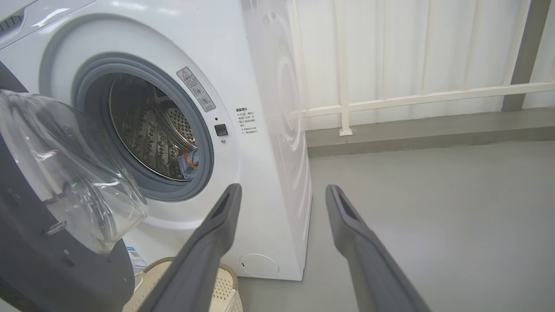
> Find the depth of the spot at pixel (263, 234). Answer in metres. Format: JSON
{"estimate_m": 0.508}
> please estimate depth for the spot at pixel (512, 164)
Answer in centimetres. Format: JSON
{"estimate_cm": 85.3}
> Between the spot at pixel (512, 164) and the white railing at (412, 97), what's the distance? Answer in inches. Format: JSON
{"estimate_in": 20.9}
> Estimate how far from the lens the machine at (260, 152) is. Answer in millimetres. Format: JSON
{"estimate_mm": 394}
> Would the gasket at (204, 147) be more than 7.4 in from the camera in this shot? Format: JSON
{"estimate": true}
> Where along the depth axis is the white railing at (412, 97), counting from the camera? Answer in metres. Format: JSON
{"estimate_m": 1.117}
